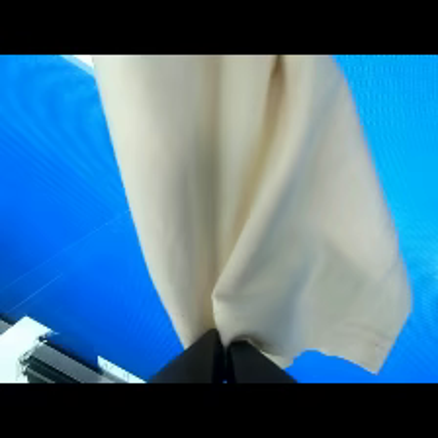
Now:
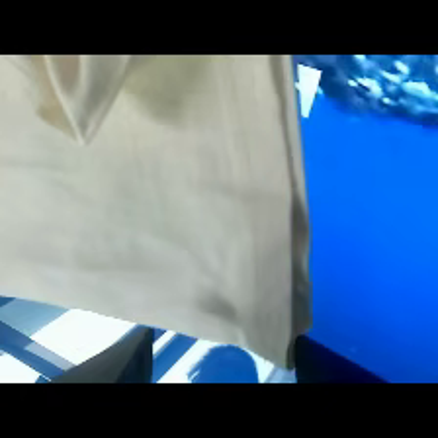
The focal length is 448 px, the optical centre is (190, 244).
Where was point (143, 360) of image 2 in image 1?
on the gripper
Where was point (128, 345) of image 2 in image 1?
on the gripper
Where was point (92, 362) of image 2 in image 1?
on the gripper
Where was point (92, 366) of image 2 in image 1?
on the gripper
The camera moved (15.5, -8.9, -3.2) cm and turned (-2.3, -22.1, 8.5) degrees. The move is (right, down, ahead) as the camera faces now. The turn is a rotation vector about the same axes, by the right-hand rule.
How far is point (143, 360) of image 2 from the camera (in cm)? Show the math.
Same point in image 1: it moves with the camera, so can't triangulate
Estimated depth: about 14.9 cm
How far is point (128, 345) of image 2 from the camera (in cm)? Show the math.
Same point in image 1: it moves with the camera, so can't triangulate
Estimated depth: about 14.4 cm
